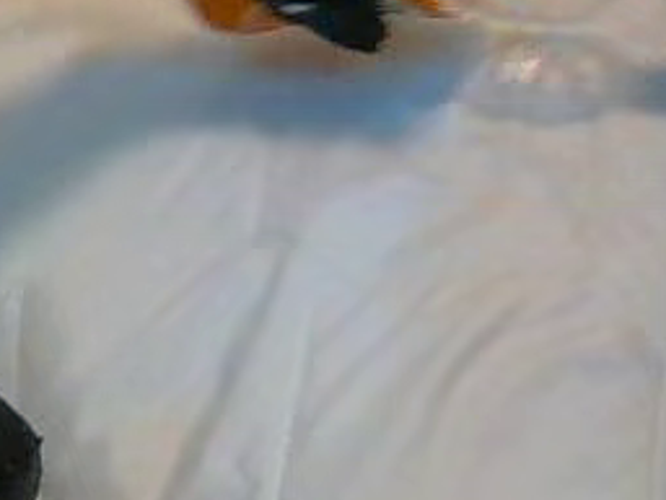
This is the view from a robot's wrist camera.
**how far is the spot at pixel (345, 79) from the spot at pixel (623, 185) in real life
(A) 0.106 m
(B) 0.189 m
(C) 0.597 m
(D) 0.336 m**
(A) 0.106 m

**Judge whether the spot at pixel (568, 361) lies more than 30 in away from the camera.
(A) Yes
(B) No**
(B) No

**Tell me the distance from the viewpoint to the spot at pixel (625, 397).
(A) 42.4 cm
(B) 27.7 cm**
(B) 27.7 cm

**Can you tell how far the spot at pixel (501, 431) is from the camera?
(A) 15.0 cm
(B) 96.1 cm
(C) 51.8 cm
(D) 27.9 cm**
(D) 27.9 cm

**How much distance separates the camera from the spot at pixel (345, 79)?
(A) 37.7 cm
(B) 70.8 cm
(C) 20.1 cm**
(A) 37.7 cm

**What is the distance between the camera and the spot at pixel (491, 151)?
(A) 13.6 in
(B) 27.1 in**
(A) 13.6 in

